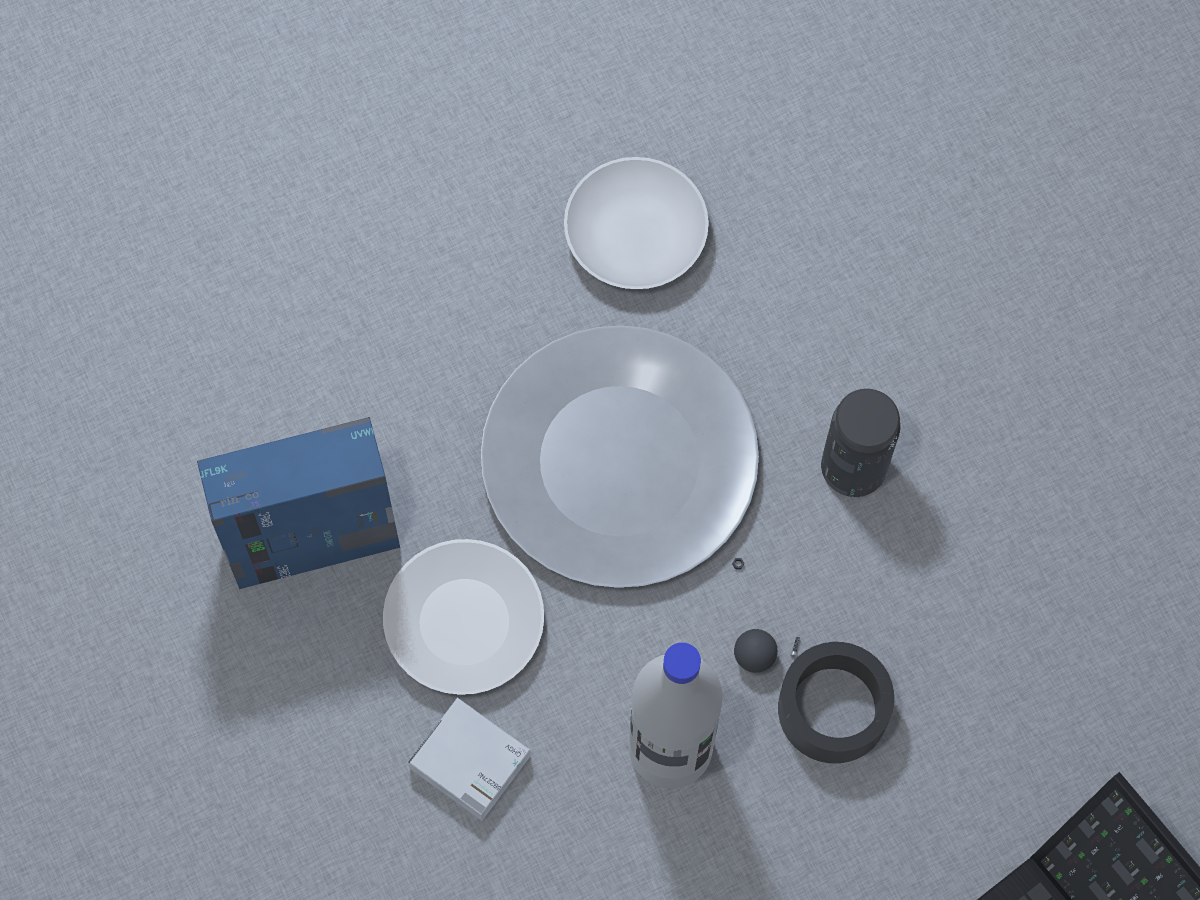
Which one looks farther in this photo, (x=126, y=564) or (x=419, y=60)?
(x=419, y=60)

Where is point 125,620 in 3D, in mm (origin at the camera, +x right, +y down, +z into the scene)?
(-436, 157, 2495)

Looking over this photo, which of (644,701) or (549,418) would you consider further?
(549,418)

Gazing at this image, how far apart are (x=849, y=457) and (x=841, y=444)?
0.02m

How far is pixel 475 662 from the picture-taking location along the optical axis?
2.48m

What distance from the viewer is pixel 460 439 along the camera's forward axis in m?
2.56

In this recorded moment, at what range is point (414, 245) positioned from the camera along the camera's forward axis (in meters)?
2.62

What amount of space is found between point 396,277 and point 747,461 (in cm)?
38.6

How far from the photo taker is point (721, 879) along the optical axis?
95.24 inches

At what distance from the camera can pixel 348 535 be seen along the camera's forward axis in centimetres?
244.7

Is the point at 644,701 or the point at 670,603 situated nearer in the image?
the point at 644,701

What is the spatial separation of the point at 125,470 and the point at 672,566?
0.52 meters

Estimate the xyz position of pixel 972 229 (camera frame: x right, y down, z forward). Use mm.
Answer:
(361, -214, 2632)

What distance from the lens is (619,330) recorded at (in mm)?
2572

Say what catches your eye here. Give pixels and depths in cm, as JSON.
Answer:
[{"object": "plate", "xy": [463, 616], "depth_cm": 249.5}]

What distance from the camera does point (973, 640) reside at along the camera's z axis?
2494 mm

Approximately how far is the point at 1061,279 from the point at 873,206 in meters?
0.19

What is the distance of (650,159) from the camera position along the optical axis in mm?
2618
